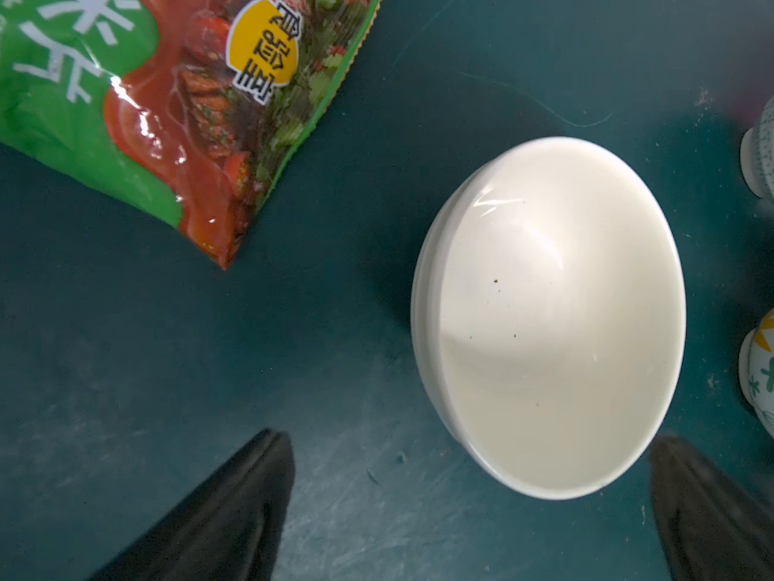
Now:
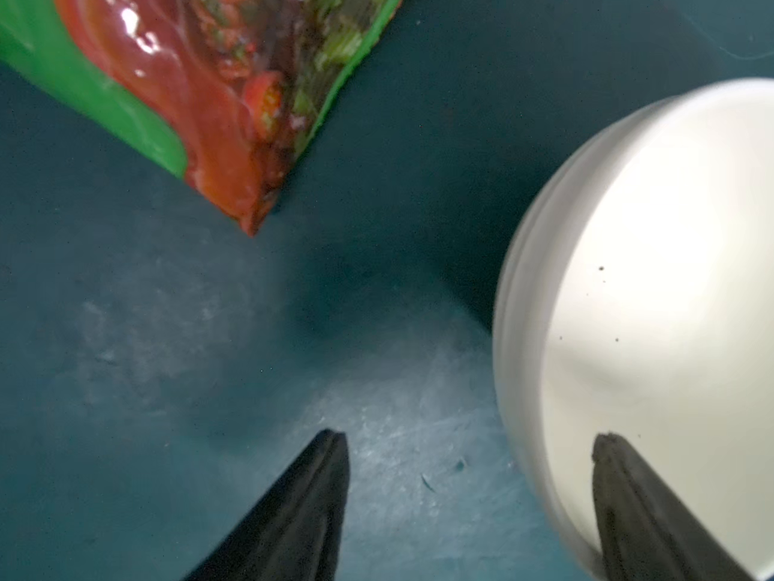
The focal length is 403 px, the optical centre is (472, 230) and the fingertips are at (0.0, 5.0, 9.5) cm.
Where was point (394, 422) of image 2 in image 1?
[341, 425]
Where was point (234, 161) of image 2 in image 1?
[216, 213]
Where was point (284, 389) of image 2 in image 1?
[247, 403]
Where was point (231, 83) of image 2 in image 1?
[216, 160]
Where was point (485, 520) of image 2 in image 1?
[425, 507]
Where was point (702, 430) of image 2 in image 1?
[579, 391]
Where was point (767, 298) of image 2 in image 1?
[610, 289]
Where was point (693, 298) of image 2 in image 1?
[564, 298]
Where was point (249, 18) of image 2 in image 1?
[230, 118]
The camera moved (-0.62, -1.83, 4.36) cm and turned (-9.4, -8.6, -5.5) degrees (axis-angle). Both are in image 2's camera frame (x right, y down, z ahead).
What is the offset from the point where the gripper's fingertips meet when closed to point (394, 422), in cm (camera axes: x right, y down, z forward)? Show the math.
Match in image 1: (341, 425)
Lens distortion: small
Without the rotation = (341, 425) rotated by (9.4, 8.6, 5.5) degrees = (398, 334)
Disparity in y = 334 − 422 = -88 px
Pixels from centre = 334 − 230 = 104 px
Depth = (focal length × move down − pixels from centre × move ahead) / disparity = (403 × (-1.83) − 104 × 4.36) / (-88) = (-737.49 − 453.44) / (-88) = -1190.93 / (-88) = 13.5 cm
Right of the camera ≈ -2.6 cm
Down from the camera ≈ 6.0 cm
Offset = (right, down, depth) − fingertips = (-2.6, 6.0, 13.5) − (0.0, 5.0, 9.5) = (-2.6, 1.0, 4.0) cm
Between the fingers? no
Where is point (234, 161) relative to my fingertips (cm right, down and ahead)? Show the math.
Match in image 1: (216, 213)
Lens distortion: small
Without the rotation = (216, 213) rotated by (9.4, 8.6, 5.5) degrees = (295, 129)
Disparity in x = 295 − 234 = 61 px
Pixels from centre = 295 − 472 = -177 px
Depth = (focal length × move right − pixels from centre × move ahead) / disparity = (403 × (-0.62) − (-177) × 4.36) / 61 = (-249.86 − (-771.72)) / 61 = 521.86 / 61 = 8.6 cm
Right of the camera = (x − centre x) × depth / focal length = (234 − 472) × 8.6 / 403 = -5.1 cm
Down from the camera = (y − centre y) × depth / focal length = (161 − 230) × 8.6 / 403 = -1.5 cm
Offset = (right, down, depth) − fingertips = (-5.1, -1.5, 8.6) − (0.0, 5.0, 9.5) = (-5.1, -6.5, -0.9) cm
Between the fingers? no
